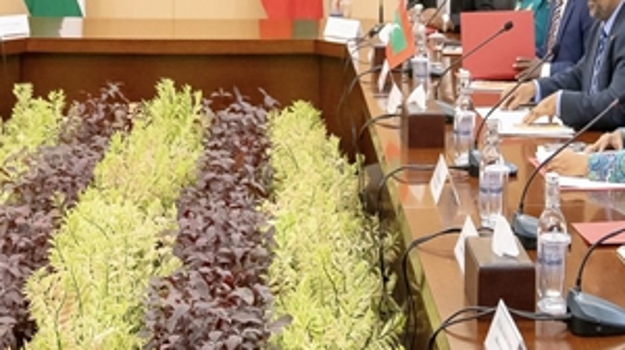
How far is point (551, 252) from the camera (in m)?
2.357
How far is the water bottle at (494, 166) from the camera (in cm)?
277.5
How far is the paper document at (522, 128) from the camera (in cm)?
398.9
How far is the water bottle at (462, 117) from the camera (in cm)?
344.7
